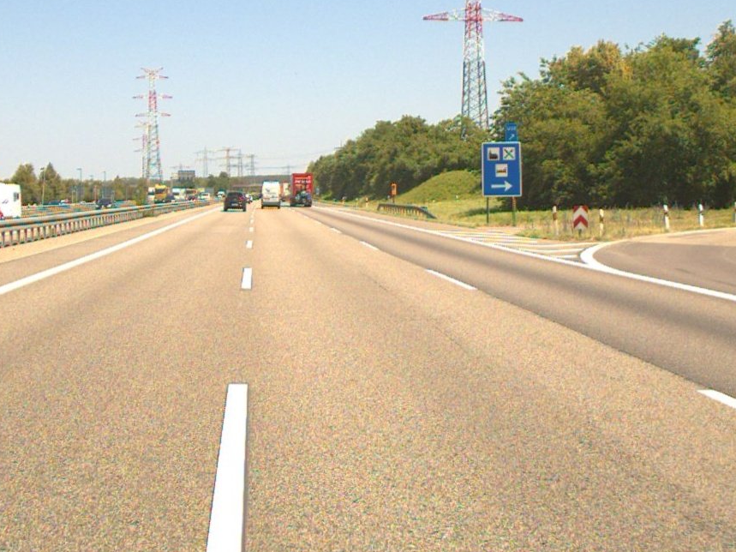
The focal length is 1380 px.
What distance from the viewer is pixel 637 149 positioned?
260ft

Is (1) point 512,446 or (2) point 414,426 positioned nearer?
(1) point 512,446

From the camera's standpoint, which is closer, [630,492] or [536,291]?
[630,492]

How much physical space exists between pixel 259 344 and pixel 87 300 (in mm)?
5865

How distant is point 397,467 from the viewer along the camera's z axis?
25.8 ft

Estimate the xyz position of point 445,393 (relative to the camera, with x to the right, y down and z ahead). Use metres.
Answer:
(0.60, 0.86, 10.81)

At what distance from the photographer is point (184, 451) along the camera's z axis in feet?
26.7

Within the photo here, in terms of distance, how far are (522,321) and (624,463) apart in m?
8.93

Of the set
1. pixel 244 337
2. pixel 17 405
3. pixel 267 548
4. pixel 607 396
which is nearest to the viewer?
pixel 267 548

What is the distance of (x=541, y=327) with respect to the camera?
1634 centimetres

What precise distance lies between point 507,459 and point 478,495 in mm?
947

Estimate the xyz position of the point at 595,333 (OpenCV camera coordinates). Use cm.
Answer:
(252, 60, 1558)

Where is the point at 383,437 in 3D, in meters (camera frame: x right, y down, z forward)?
(0.09, 0.96, 8.77)

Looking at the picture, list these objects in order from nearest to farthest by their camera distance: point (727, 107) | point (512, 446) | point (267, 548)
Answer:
point (267, 548) → point (512, 446) → point (727, 107)

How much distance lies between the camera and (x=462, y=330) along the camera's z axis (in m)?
15.8

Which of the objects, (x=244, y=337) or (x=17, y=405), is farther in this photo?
(x=244, y=337)

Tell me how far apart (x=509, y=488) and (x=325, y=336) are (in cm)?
755

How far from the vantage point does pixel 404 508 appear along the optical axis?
6880 mm

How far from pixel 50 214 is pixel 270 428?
128ft

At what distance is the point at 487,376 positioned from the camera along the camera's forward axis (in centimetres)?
1179

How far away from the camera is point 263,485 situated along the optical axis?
7276 millimetres

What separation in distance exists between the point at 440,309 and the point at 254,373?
7135 millimetres

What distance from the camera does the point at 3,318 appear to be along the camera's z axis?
1639 cm
